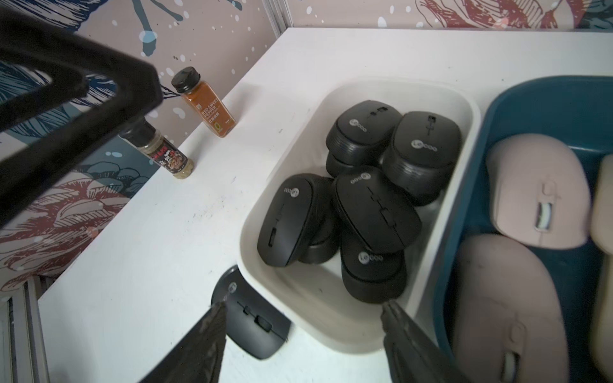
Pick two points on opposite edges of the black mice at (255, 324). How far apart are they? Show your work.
Real size ≈ 8.7 cm
Edge pixels: (216, 284), (278, 348)
Size in pixels = √((278 − 216)² + (348 − 284)²) = 89 px
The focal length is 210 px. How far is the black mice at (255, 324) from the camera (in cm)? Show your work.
Depth = focal length × real size / size in pixels = 210 × 8.7 / 89 = 20.5 cm
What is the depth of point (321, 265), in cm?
23.2
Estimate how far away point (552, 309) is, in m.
0.138
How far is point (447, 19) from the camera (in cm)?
37.5
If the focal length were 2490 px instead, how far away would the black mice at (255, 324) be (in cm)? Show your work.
Depth = focal length × real size / size in pixels = 2490 × 8.7 / 89 = 243.4 cm
